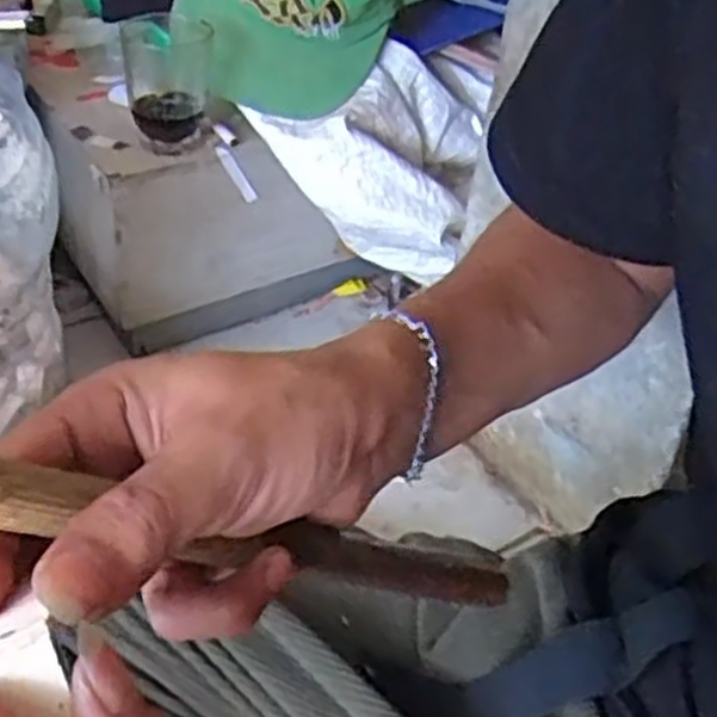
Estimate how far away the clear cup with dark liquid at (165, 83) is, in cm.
74.0
